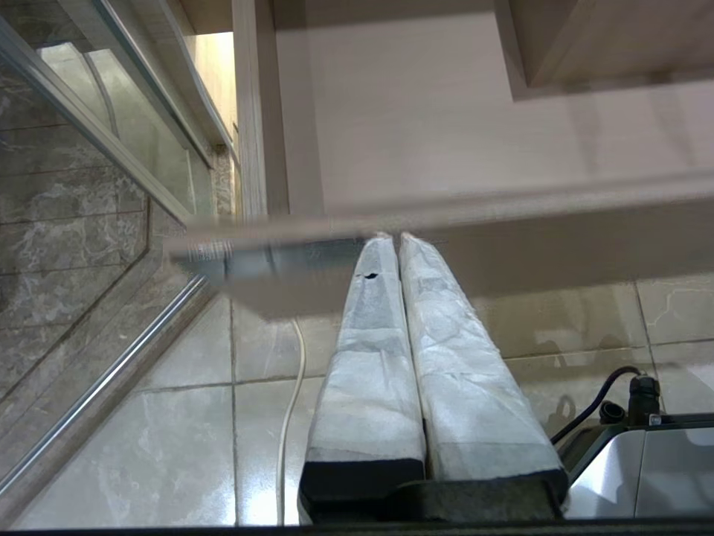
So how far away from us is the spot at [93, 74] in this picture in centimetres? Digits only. 40.5
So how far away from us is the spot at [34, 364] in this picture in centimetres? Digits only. 63.6
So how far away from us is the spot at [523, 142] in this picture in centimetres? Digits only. 46.9
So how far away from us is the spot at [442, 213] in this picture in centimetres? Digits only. 22.3
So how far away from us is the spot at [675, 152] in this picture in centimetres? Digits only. 45.9
